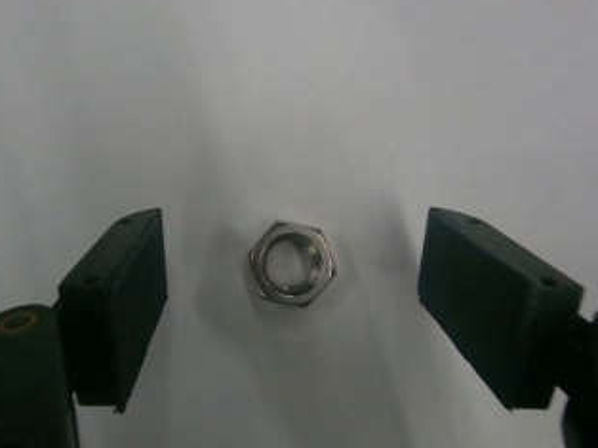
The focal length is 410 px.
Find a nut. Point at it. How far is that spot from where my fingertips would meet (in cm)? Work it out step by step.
Where the fingertips would meet: at (286, 250), depth: about 11.2 cm
Nut: at (292, 294), depth: about 10.6 cm
Ahead = object depth - fingertip depth = 10.6 - 11.2 = -0.6 cm
Right of the fingertips: about 0.1 cm
Down from the fingertips: about 1.1 cm
Straight-line distance = sqrt(ahead^2 + right^2 + down^2) = sqrt((-0.6)^2 + 0.1^2 + 1.1^2) = 1.3 cm
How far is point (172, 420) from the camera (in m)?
0.116
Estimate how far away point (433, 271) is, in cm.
8.9
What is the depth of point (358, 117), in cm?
11.9
